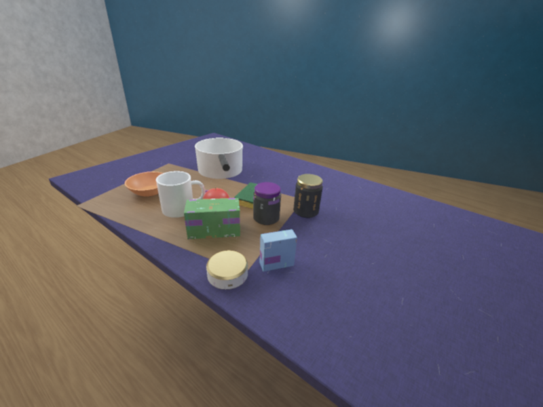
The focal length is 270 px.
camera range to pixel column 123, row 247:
159.9 centimetres
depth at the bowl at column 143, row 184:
89.9 centimetres
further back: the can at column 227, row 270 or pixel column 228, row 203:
Pixel column 228, row 203
